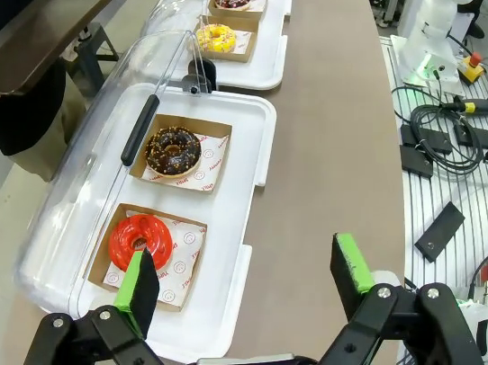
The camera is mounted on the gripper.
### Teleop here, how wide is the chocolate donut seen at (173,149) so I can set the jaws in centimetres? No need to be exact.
Around 9 cm across.

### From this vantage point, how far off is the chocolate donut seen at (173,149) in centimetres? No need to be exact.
Maybe 54 cm.

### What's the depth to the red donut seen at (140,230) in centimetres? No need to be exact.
Estimated at 45 cm.

